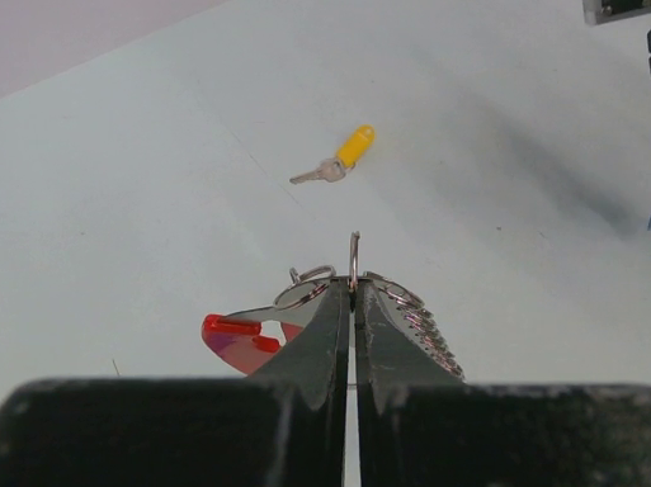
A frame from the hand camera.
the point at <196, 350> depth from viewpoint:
15.9 in
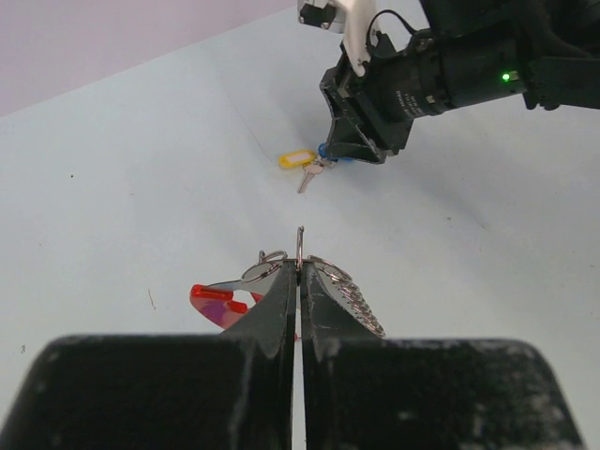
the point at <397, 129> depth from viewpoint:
12.9 in
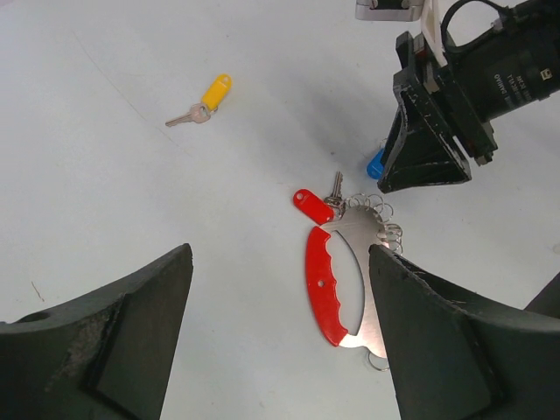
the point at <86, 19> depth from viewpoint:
17.8 in
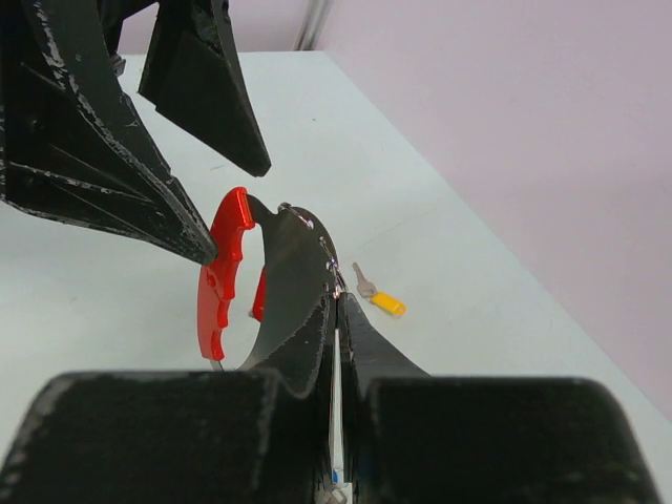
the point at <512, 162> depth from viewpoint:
25.5 in
